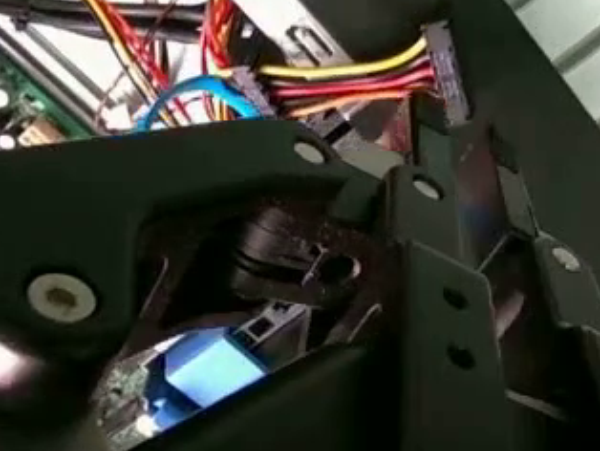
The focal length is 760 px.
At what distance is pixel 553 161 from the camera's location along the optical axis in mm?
187

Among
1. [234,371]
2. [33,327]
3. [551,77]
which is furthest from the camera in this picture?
[234,371]

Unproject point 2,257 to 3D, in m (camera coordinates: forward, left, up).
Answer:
(0.075, 0.028, -0.003)

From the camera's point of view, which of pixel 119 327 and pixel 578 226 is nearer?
pixel 119 327

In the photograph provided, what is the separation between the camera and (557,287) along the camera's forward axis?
0.11m

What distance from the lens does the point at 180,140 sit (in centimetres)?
10.3

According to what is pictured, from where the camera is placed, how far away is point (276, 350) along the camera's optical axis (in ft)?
0.82

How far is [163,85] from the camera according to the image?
0.28 meters

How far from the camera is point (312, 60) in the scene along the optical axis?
18.2 centimetres

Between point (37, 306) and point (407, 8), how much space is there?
0.402 ft

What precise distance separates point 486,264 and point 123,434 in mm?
372

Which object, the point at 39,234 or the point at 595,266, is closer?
the point at 39,234

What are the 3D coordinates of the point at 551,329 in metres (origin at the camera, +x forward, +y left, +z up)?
(0.105, -0.036, -0.015)

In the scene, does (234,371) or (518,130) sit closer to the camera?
(518,130)

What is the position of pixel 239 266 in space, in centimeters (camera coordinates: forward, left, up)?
(11.0, 0.8, -0.6)

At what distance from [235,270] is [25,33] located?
28.4 cm

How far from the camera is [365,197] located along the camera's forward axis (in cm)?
11.7

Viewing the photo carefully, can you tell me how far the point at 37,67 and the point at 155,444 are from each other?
1.050ft

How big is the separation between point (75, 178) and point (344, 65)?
3.87 inches

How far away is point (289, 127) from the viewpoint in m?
0.12

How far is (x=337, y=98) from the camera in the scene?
18.1cm

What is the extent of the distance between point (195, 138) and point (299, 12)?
8.1 cm

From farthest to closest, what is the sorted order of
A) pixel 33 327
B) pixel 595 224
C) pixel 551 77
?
pixel 595 224 > pixel 551 77 > pixel 33 327
